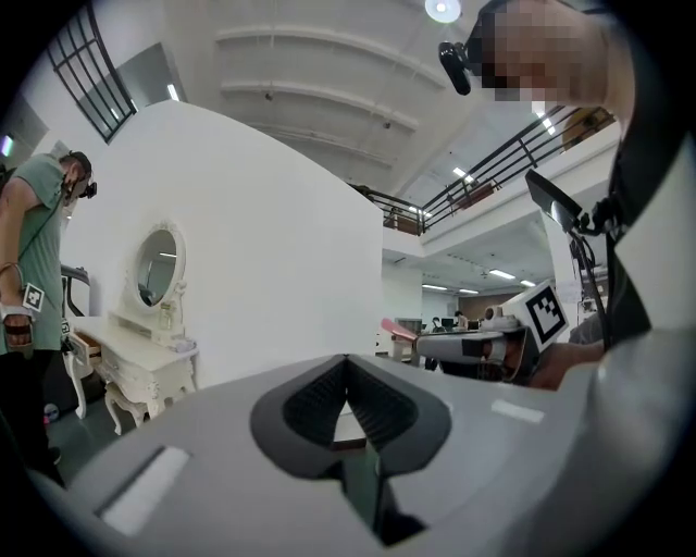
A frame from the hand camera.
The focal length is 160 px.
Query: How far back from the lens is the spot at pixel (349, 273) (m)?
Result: The distance from the camera to the spot at pixel (349, 273) is 1.194m.
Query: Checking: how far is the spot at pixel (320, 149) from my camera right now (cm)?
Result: The spot at pixel (320, 149) lies at roughly 442.5cm from the camera.
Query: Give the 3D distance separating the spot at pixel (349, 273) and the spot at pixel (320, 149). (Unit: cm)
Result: The direct distance between the spot at pixel (349, 273) and the spot at pixel (320, 149) works out to 526.6cm.
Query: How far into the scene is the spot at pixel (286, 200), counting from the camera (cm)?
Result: From the lens, the spot at pixel (286, 200) is about 114.2cm away.
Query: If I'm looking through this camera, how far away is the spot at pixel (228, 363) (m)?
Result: The spot at pixel (228, 363) appears at a camera distance of 0.855m.
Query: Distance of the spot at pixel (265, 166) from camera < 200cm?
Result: Yes
